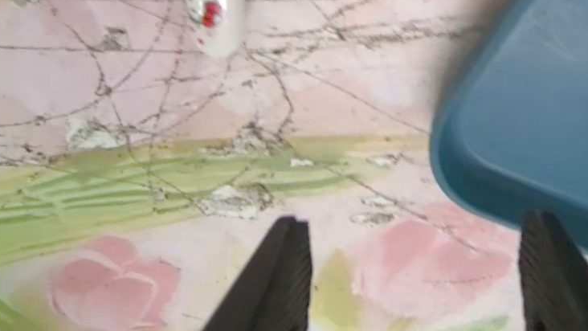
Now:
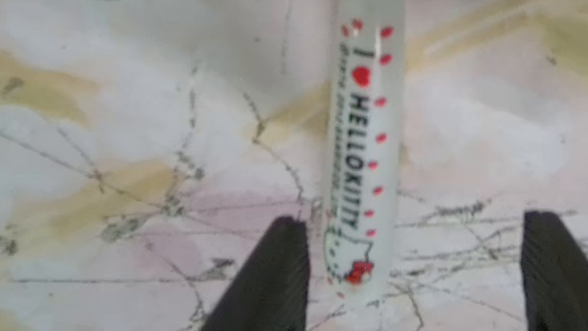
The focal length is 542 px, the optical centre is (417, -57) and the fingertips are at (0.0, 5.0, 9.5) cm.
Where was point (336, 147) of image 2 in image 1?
out of view
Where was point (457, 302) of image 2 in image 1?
[318, 86]
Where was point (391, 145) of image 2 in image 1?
out of view
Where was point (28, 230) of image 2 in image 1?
out of view
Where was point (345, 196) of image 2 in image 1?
out of view
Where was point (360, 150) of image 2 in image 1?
out of view
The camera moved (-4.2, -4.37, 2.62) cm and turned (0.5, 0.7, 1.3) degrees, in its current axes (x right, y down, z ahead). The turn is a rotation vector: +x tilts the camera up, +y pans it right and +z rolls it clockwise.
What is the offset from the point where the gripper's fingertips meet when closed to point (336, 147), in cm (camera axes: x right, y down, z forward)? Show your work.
In image 1: out of view, so can't triangulate
Depth by eye: about 9.7 cm
Right of the camera: about -1.5 cm
Down from the camera: about 3.4 cm
Offset = (right, down, depth) - fingertips = (-1.5, 3.4, 9.7) - (0.0, 5.0, 9.5) = (-1.5, -1.6, 0.2) cm
If I closed now, would that point be between the fingertips? maybe
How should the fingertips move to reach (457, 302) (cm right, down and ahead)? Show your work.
In image 1: (318, 86)
Lens distortion: small
Without the rotation = (318, 86) rotated by (-0.5, -0.7, -1.3) degrees = (314, 94)
Shift in y = 94 - 302 = -208 px
Pixels from centre = 94 - (-57) = 151 px
Depth = (focal length * move down - pixels from centre * move ahead) / shift = (542 * (-4.37) - 151 * 2.62) / (-208) = (-2368.54 - 395.62) / (-208) = -2764.16 / (-208) = 13.3 cm
Right of the camera: about 1.0 cm
Down from the camera: about 8.3 cm
Offset = (right, down, depth) - fingertips = (1.0, 8.3, 13.3) - (0.0, 5.0, 9.5) = (1.0, 3.3, 3.8) cm
If I closed now, would that point be between the fingertips? no
